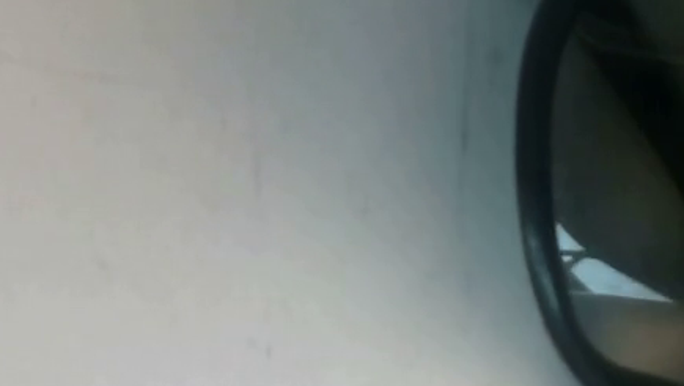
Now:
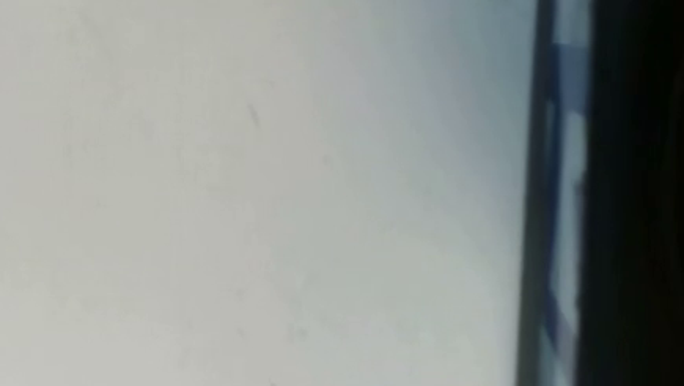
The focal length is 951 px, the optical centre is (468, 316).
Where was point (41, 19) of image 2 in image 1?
out of view
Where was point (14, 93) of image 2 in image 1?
out of view
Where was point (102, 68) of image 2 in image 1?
out of view
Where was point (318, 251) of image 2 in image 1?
out of view
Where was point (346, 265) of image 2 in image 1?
out of view
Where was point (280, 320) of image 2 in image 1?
out of view
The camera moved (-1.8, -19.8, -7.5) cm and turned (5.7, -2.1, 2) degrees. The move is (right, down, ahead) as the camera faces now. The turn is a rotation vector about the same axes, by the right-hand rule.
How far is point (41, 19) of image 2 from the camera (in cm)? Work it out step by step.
Same point in image 1: out of view, so can't triangulate
Estimated depth ≈ 13.2 cm
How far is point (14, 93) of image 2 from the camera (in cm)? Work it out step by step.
Same point in image 1: out of view, so can't triangulate
Estimated depth ≈ 13.4 cm
